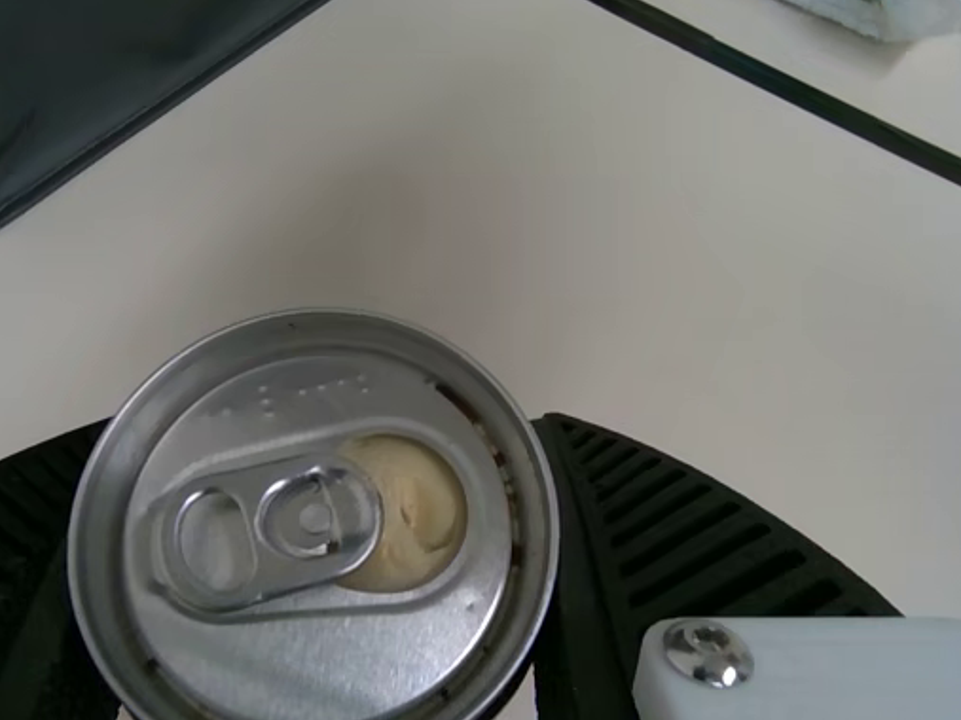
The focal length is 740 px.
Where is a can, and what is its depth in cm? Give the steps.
Location: (266, 639)
Edges: (120, 414), (505, 687)
Span in pixels = sqrt((505 - 120)^2 + (687 - 414)^2) = 472 px
True span ≈ 5.7 cm
Depth = focal length * true span / span in pixels = 740 * 5.7 / 472 = 8.9 cm
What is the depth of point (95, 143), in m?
0.289
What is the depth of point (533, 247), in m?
0.276
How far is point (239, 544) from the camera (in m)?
0.087
